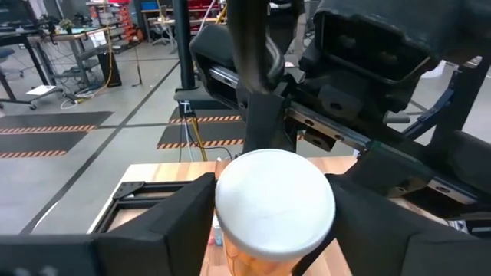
From the image, the width of the white cap is estimated at 4.3 cm.
